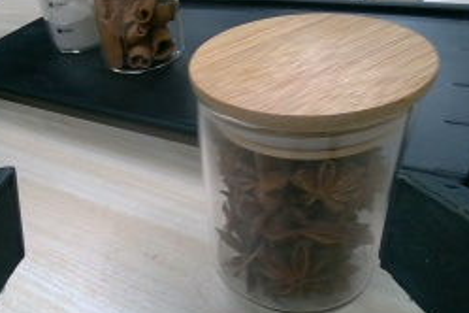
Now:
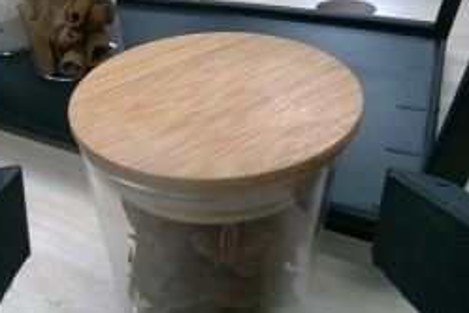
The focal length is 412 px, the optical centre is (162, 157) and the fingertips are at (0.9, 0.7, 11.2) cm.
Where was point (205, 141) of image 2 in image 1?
[313, 91]
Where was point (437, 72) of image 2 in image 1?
out of view
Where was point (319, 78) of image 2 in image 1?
[397, 43]
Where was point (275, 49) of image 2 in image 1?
[353, 25]
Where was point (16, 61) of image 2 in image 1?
[84, 58]
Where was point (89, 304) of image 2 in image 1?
[181, 256]
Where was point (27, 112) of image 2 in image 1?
[102, 100]
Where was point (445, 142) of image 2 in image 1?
out of view
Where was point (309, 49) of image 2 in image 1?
[383, 24]
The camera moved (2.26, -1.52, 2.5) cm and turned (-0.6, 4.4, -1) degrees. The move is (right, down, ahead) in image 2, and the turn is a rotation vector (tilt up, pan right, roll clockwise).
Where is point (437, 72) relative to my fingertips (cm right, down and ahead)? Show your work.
Same point in image 1: out of view, so can't triangulate
Depth ≈ 26.1 cm
Right of the camera ≈ 17.7 cm
Down from the camera ≈ -5.4 cm
Offset = (right, down, depth) − fingertips = (17.7, -5.4, 26.1) − (0.9, 0.7, 11.2) = (16.8, -6.1, 14.9) cm
Would closing now pinch that exact spot? no
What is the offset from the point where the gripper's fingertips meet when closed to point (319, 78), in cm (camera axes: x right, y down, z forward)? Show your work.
Same point in image 1: (397, 43)
Lens distortion: small
Corrected for the turn = (397, 43) rotated by (0.6, -4.4, 1) degrees = (359, 47)
Disparity in x = 359 − 319 = 40 px
Pixels from centre = 359 − 162 = 197 px
Depth = (focal length × move right − pixels from centre × move ahead) / disparity = (412 × 2.26 − 197 × 2.5) / 40 = (931.12 − 492.5) / 40 = 438.62 / 40 = 11.0 cm
Right of the camera = (x − centre x) × depth / focal length = (319 − 162) × 11.0 / 412 = 4.2 cm
Down from the camera = (y − centre y) × depth / focal length = (78 − 157) × 11.0 / 412 = -2.1 cm
Offset = (right, down, depth) − fingertips = (4.2, -2.1, 11.0) − (0.9, 0.7, 11.2) = (3.3, -2.8, -0.2) cm
Would closing now pinch that exact spot? no
